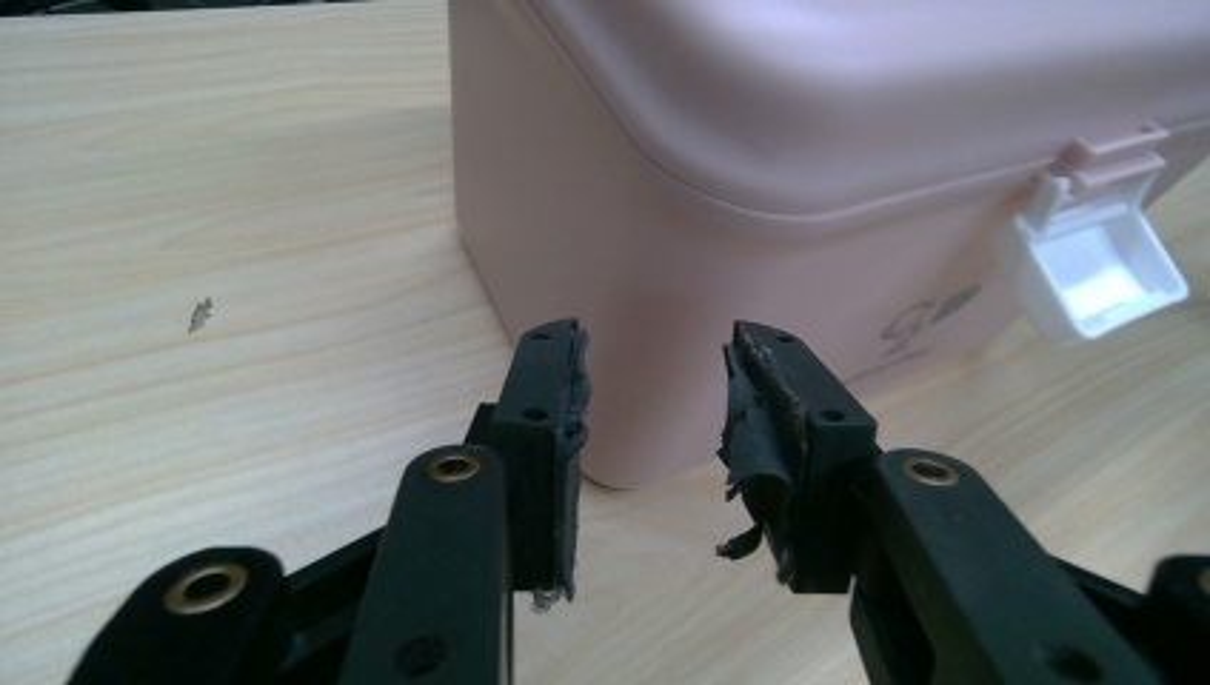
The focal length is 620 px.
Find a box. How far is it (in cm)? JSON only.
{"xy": [860, 172], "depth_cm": 11.3}
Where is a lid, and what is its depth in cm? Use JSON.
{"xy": [817, 107], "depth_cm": 10.2}
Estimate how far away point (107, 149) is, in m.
0.256
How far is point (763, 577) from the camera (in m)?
0.195
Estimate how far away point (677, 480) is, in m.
0.211
